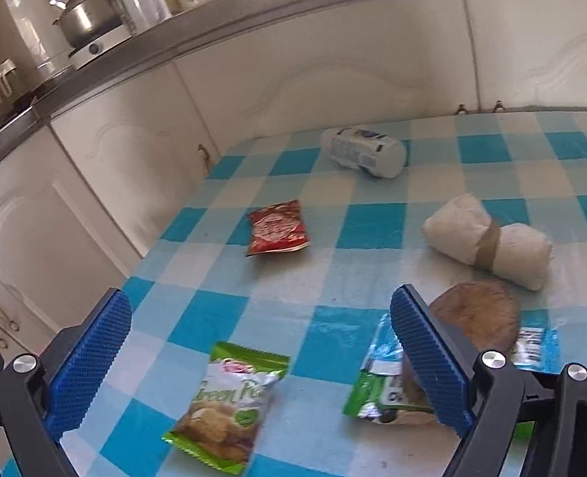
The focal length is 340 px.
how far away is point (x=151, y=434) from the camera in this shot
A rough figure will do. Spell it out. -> Nineteen centimetres.
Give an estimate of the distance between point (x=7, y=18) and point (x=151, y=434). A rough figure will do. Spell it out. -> One hundred twenty centimetres.
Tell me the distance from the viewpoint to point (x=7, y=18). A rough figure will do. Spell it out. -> Sixty centimetres.
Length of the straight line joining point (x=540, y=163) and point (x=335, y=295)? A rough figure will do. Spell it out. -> Twenty-four centimetres.
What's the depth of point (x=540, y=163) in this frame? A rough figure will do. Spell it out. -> Twenty-seven centimetres.
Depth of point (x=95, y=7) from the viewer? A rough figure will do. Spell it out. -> Fifty-nine centimetres.
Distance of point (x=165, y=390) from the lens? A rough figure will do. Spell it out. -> Twenty-two centimetres.
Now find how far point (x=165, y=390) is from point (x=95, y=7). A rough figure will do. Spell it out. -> Eighty-eight centimetres.
